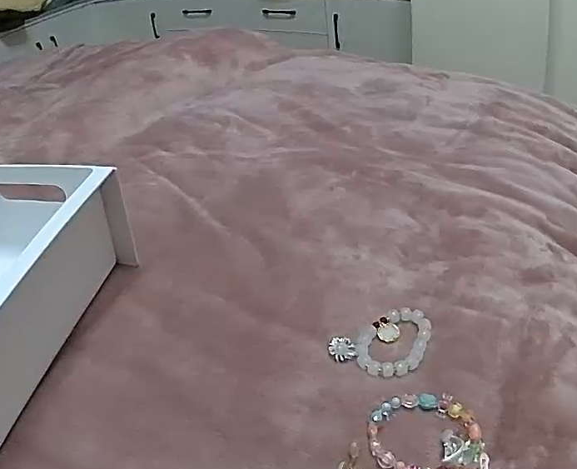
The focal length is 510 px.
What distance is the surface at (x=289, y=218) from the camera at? 0.502 metres
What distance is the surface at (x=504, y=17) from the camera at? 1.222 metres
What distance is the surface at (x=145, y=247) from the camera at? 0.462 metres
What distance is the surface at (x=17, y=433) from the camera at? 0.297 metres
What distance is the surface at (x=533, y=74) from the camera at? 1.270 metres
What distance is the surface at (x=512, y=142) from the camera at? 0.657 metres
